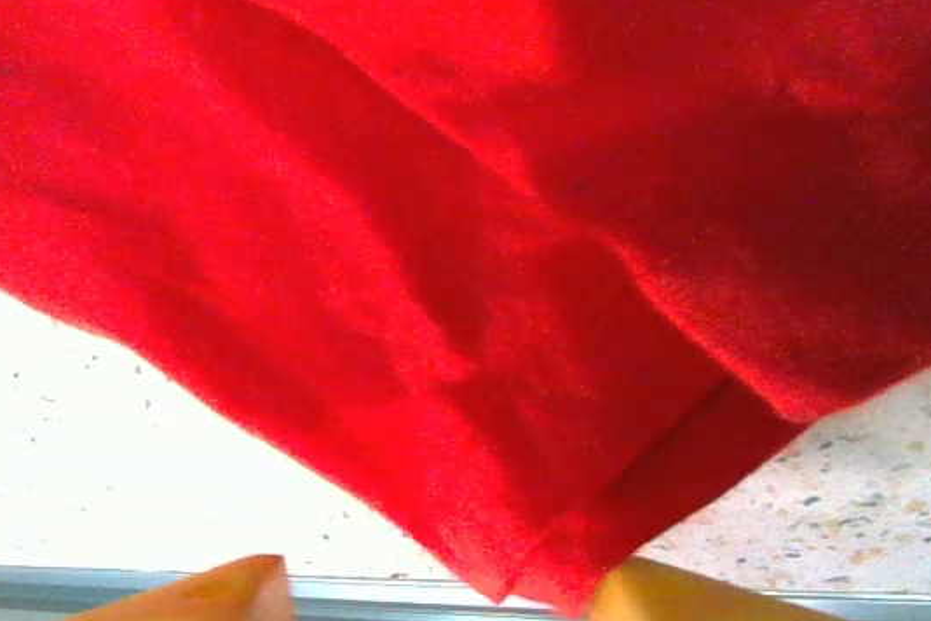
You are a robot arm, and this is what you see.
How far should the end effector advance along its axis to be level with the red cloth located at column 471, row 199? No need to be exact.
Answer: 26 mm
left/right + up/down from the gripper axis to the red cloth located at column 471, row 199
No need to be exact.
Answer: Right: 4 mm, up: 47 mm
